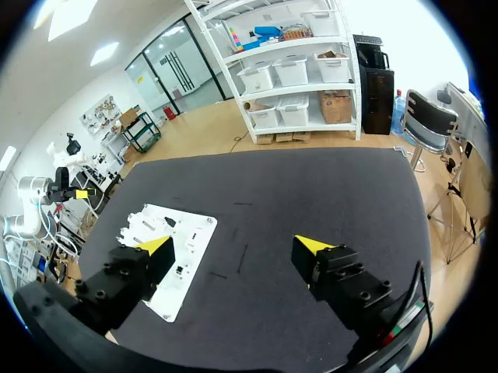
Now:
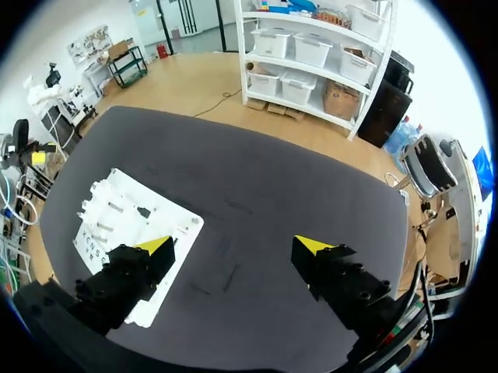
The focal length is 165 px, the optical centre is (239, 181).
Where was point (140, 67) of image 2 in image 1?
[153, 131]
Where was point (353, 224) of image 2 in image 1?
[350, 189]
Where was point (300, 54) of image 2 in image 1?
[284, 78]
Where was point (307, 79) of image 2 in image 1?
[300, 99]
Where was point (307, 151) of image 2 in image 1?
[294, 149]
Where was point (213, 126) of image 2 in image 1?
[218, 156]
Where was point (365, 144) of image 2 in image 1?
[374, 137]
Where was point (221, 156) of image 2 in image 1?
[226, 174]
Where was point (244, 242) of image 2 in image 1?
[251, 228]
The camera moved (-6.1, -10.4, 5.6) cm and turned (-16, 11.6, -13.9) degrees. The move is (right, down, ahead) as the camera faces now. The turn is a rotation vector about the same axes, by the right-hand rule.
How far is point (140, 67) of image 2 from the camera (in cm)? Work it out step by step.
Same point in image 1: (153, 131)
Lens distortion: too large to triangulate
Estimated depth ~ 217.7 cm
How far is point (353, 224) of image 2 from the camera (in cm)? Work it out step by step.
Same point in image 1: (350, 189)
Lens distortion: too large to triangulate
Estimated depth ~ 25.8 cm
